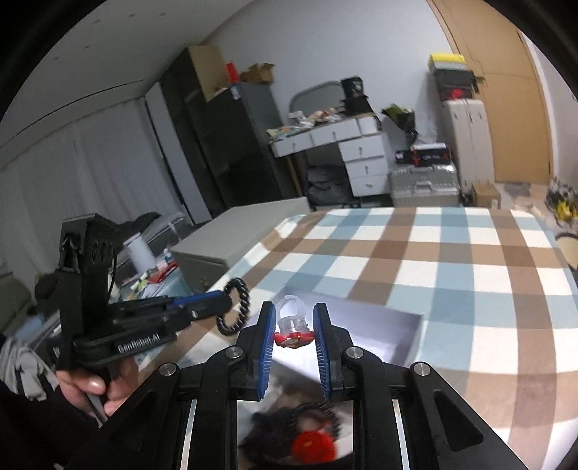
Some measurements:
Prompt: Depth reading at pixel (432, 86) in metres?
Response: 1.20 metres, roughly.

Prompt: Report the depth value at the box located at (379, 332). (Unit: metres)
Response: That's 0.22 metres.

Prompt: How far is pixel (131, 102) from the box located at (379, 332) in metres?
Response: Just about 4.00 metres.

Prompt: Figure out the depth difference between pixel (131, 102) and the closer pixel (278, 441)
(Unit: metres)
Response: Something like 1.99 metres.

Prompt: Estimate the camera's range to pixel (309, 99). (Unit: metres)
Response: Pixel (309, 99) sits about 1.75 metres away.

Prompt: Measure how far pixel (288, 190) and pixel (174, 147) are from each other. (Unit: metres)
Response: Best guess: 1.78 metres.

